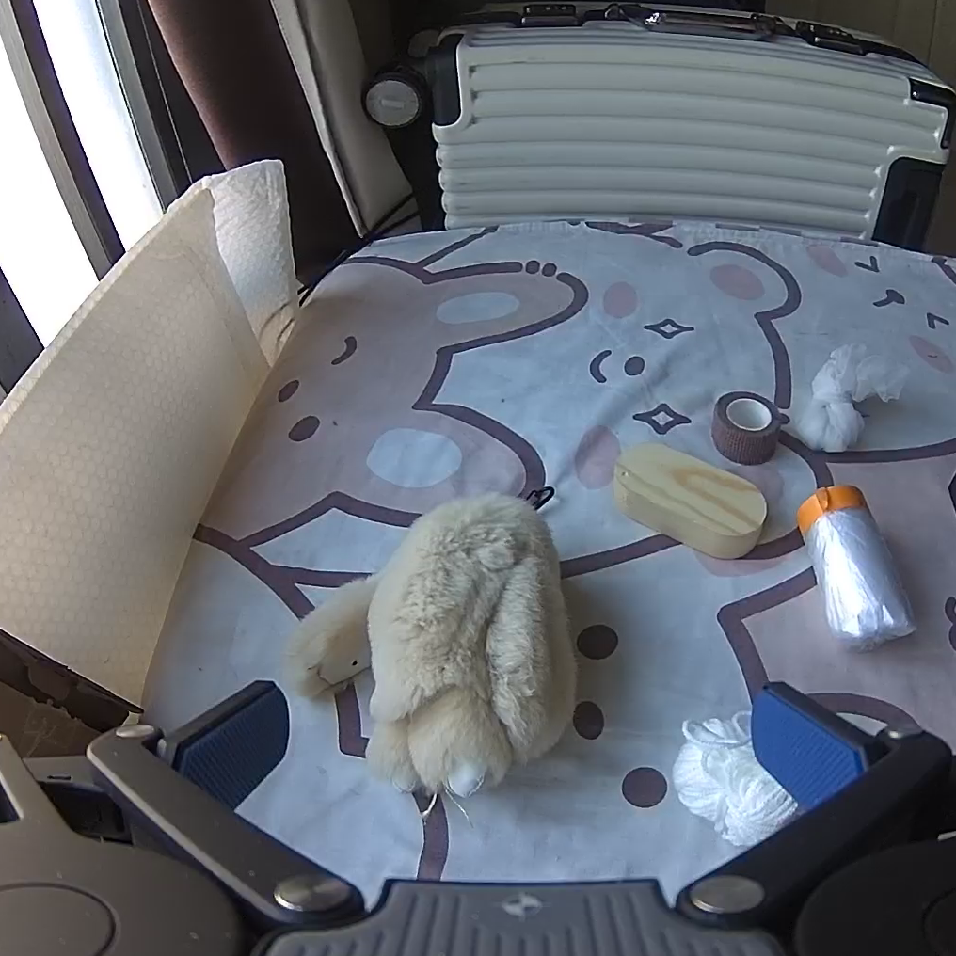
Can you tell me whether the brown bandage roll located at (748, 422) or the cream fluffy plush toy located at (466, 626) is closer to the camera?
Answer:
the cream fluffy plush toy
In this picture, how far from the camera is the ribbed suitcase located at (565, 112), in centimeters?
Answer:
53.2 cm
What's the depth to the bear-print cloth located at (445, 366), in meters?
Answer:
0.515 m
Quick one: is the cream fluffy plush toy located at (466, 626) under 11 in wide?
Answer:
yep
